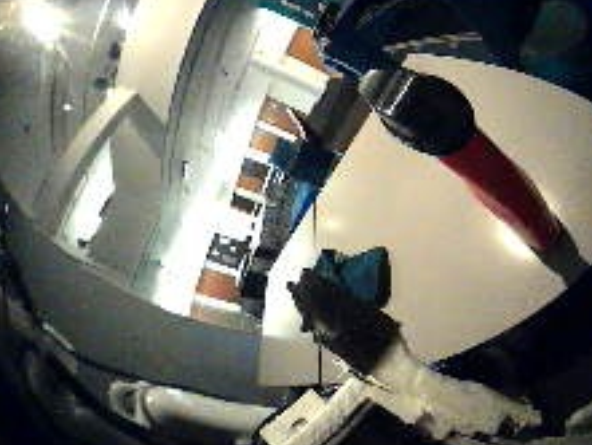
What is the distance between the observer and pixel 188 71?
3.11 m

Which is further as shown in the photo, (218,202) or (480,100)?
(218,202)

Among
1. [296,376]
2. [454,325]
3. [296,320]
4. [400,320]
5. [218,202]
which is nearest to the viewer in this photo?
[454,325]

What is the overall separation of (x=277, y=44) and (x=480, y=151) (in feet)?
23.50

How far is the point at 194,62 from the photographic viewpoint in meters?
3.10

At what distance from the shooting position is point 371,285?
41.5cm

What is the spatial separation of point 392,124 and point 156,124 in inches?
187.28

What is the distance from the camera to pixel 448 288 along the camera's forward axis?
0.27 metres

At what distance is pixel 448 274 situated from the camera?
0.899ft

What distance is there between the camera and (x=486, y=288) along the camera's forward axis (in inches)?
8.00

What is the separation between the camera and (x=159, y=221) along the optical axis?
4270 mm

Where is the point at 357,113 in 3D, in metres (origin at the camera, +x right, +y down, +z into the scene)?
(1.121, -2.046, 3.345)

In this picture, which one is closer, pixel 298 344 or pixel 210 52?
pixel 298 344

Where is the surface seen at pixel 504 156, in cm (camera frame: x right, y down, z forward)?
(13.3, -3.9, 8.2)

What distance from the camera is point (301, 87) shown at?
5.48m

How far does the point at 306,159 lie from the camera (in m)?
2.17

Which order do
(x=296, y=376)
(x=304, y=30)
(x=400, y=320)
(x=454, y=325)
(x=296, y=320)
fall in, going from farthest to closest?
(x=304, y=30)
(x=296, y=320)
(x=296, y=376)
(x=400, y=320)
(x=454, y=325)

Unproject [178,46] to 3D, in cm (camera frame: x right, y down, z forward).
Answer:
(-229.9, -300.1, 255.7)

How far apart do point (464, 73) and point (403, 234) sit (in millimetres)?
424

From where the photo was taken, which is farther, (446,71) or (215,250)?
(215,250)

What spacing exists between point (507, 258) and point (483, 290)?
5.8 centimetres

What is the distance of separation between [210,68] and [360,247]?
5.13m

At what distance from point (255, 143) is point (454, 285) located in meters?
6.65
